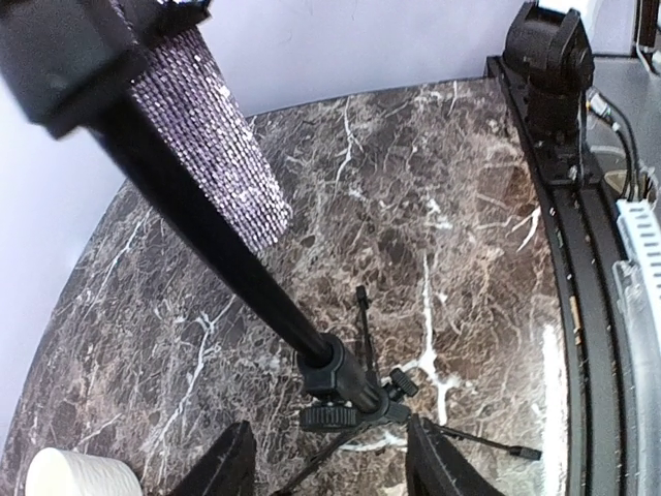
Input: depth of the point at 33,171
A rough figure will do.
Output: 476mm.
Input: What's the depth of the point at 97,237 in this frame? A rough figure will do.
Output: 556mm.
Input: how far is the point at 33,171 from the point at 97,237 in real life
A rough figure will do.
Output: 178mm.
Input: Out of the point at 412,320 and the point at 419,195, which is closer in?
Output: The point at 412,320.
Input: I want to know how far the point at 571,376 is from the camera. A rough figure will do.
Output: 208mm.
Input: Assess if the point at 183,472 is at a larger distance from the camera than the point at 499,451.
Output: Yes.
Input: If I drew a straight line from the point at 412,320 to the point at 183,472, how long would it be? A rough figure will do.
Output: 249mm.
